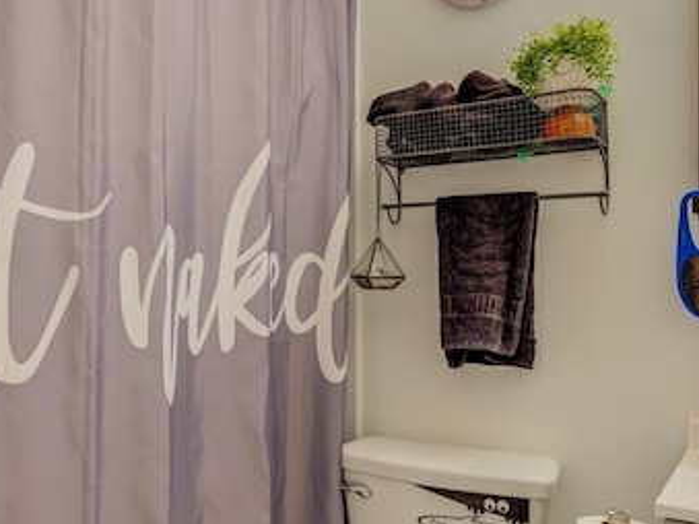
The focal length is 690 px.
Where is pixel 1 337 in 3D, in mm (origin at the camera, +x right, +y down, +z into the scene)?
(-555, 121, 1037)

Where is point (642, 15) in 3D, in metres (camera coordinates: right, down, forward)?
(0.64, -0.55, 1.64)

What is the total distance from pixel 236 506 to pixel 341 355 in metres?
0.50

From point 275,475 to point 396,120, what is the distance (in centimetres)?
92

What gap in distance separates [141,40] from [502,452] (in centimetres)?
127

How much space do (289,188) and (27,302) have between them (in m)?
0.79

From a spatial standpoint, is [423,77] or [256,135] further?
[423,77]

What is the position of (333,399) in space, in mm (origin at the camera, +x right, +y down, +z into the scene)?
(-50, 352, 1814)

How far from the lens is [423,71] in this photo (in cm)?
190

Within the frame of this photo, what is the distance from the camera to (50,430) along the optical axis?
1.11 metres

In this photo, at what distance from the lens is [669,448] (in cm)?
163

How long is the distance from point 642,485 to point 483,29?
3.70 ft

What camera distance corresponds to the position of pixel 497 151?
1.75 m

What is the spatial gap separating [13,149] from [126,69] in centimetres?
30

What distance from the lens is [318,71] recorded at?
1.82 m

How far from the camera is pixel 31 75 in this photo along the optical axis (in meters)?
1.08

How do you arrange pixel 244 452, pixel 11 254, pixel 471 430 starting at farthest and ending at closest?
pixel 471 430
pixel 244 452
pixel 11 254

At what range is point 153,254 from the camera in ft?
4.21

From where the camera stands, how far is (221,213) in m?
1.50

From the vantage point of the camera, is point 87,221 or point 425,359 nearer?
point 87,221

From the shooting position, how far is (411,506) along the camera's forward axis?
5.48 feet

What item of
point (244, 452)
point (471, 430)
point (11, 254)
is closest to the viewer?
point (11, 254)

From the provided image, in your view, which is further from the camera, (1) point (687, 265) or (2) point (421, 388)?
(2) point (421, 388)
